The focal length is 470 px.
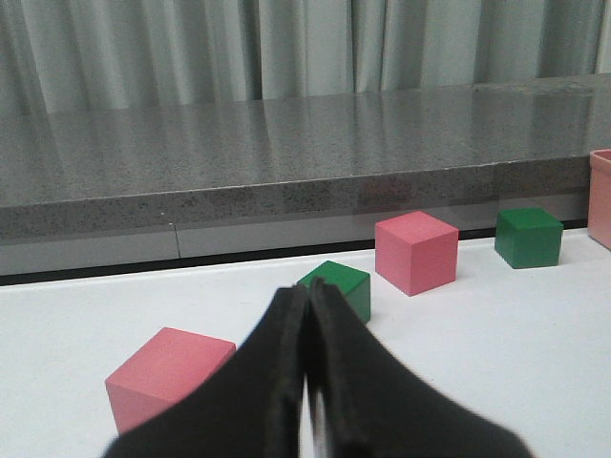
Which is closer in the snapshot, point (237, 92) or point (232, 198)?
point (232, 198)

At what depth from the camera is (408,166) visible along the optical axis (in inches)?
21.78

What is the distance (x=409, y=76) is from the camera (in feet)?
3.870

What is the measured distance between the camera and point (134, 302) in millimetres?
494

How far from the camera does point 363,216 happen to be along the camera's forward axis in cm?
56.2

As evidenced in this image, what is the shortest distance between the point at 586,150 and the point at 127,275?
0.564 meters

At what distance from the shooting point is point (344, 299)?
0.110m

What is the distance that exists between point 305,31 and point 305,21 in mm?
23

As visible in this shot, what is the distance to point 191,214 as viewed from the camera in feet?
1.736

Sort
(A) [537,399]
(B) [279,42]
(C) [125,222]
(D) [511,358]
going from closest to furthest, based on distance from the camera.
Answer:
1. (A) [537,399]
2. (D) [511,358]
3. (C) [125,222]
4. (B) [279,42]

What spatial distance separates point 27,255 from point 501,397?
1.659 feet

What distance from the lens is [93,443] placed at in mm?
331

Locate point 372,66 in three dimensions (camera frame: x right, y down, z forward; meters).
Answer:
(0.160, -0.341, 1.129)

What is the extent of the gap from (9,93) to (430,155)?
98.8cm

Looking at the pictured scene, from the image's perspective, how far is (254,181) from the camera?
535 millimetres

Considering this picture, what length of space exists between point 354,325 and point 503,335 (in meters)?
0.365

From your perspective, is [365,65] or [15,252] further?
[365,65]

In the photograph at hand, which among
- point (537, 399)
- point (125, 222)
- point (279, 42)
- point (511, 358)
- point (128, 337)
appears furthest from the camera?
point (279, 42)

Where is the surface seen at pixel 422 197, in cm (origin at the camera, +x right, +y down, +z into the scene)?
(13.6, -1.3, 54.9)

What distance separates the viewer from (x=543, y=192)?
0.563m

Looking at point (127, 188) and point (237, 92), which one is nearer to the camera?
point (127, 188)

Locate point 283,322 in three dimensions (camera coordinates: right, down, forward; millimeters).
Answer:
(-5, 24, 98)

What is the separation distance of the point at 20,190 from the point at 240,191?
0.266 m
